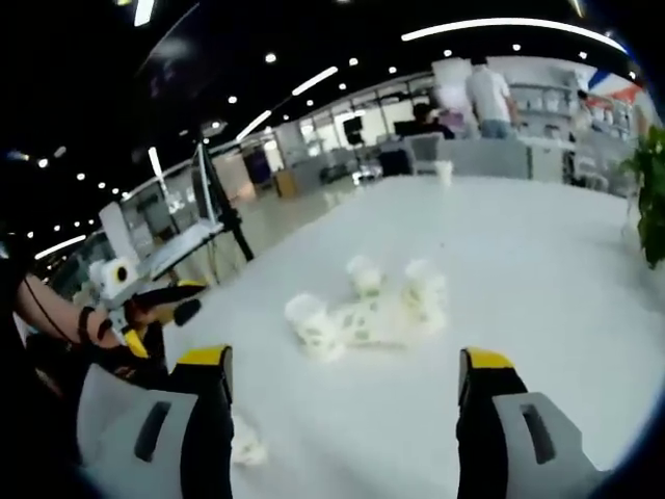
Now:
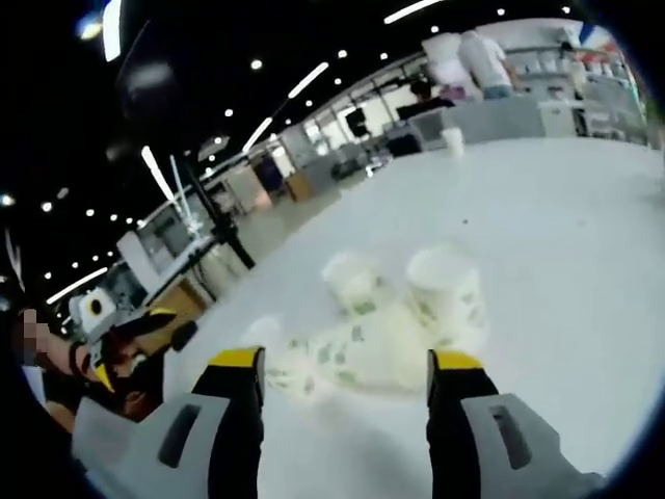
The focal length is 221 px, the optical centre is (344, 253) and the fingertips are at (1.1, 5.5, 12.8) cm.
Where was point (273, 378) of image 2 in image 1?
[309, 337]
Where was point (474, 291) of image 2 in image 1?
[443, 288]
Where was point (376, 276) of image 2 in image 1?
[383, 274]
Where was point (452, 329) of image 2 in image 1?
[428, 309]
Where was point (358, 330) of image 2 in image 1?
[374, 304]
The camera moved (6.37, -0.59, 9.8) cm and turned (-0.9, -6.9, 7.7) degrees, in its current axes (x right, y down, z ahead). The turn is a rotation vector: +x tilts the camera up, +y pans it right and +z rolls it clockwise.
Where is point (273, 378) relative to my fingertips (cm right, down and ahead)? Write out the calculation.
In image 1: (309, 337)
Lens distortion: too large to triangulate
Estimated depth ≈ 16.1 cm
Right of the camera ≈ -6.1 cm
Down from the camera ≈ 10.8 cm
From the fingertips = (right, down, depth) - fingertips = (-6.1, 10.8, 16.1) - (1.1, 5.5, 12.8) = (-7.2, 5.3, 3.3) cm
Between the fingers? no
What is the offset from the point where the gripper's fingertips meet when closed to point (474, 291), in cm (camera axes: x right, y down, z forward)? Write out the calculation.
In image 1: (443, 288)
Lens distortion: large, but it has little effect on this depth
With the camera's turn undone = (443, 288) rotated by (0.9, 6.9, -7.7) degrees = (481, 270)
Shift in y = 270 - 291 = -21 px
Pixels from centre = 270 - 253 = 17 px
Depth = (focal length × move down - pixels from centre × move ahead) / shift = (221 × (-0.59) - 17 × 9.8) / (-21) = (-130.39 - 166.6) / (-21) = -296.99 / (-21) = 14.1 cm
Right of the camera ≈ 9.6 cm
Down from the camera ≈ 2.8 cm
From the fingertips = (right, down, depth) - fingertips = (9.6, 2.8, 14.1) - (1.1, 5.5, 12.8) = (8.5, -2.7, 1.3) cm
Between the fingers? no
